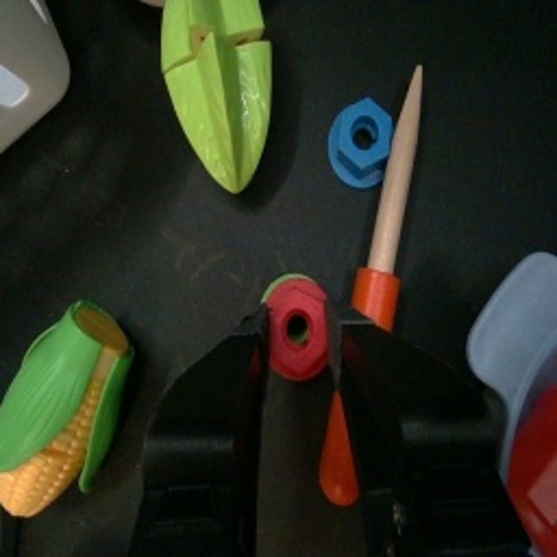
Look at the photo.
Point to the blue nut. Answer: (362, 140)
